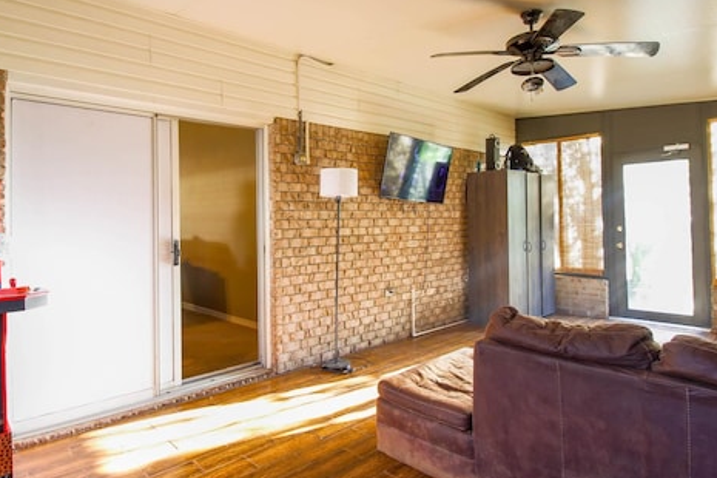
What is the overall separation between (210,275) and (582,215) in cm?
532

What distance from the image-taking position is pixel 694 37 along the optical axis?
4.07m

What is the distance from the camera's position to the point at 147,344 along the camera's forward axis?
3517 mm

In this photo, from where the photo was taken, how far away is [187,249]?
686 centimetres

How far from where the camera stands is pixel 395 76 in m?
5.23

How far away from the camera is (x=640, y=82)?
5.39 m

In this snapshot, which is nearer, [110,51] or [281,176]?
[110,51]

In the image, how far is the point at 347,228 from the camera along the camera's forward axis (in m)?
4.86

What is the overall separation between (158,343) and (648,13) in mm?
4459

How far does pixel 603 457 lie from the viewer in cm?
199

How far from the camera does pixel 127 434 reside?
304 centimetres

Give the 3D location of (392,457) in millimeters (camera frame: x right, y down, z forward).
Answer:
(189, 1276, 2815)

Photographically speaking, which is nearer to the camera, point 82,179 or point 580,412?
point 580,412

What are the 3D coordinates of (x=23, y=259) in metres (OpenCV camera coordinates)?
(-2.15, 0.13, 2.88)

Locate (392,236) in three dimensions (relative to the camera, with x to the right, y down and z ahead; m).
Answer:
(0.37, -0.03, 5.43)

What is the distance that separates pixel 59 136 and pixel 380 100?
130 inches

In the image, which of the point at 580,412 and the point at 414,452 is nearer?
the point at 580,412

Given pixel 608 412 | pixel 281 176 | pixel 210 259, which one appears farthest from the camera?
pixel 210 259

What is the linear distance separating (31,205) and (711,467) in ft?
12.1

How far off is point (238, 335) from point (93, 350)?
2374 millimetres

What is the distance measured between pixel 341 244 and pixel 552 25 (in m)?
2.65

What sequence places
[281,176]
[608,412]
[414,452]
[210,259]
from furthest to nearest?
[210,259] > [281,176] > [414,452] > [608,412]

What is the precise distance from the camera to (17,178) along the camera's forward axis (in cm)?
285
